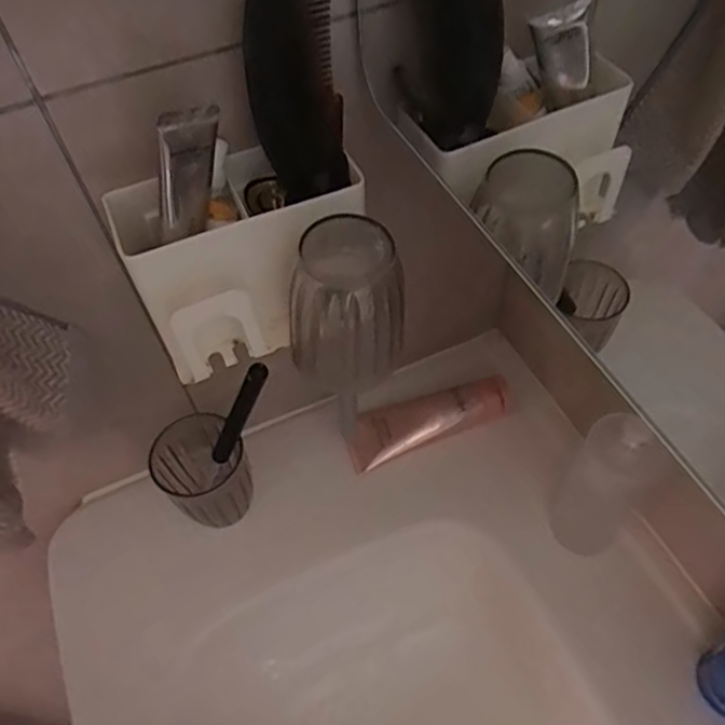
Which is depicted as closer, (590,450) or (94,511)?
(590,450)

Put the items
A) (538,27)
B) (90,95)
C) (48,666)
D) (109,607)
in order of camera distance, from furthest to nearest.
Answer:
(48,666)
(109,607)
(538,27)
(90,95)

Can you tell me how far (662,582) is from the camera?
52.9 cm

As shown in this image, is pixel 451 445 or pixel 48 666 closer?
pixel 451 445

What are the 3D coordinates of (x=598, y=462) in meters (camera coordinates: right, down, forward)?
(0.160, 0.068, 0.429)

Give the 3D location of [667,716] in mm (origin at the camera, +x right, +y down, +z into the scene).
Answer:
(247, 287, 512)

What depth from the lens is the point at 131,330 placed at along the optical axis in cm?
46.5

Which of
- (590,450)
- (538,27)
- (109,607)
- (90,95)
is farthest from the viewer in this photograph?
(109,607)

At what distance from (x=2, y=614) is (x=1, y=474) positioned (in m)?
0.310

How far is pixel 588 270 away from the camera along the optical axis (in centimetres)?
60.2

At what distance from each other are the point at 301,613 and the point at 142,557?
0.142 m

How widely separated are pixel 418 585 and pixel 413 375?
0.667ft

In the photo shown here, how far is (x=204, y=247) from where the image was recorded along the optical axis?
35.3 cm

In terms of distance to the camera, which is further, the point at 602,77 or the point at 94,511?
the point at 94,511

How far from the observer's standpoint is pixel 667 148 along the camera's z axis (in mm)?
499

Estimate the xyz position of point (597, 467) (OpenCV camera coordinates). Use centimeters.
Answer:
(16.0, 7.2, 43.1)

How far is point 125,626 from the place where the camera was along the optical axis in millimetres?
502

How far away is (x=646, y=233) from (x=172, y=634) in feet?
1.931

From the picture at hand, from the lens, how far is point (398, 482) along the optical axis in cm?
56.9

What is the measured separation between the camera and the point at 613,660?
53.5 cm

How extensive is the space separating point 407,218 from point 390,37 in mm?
138

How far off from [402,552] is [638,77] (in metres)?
0.437

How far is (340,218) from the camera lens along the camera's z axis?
348mm
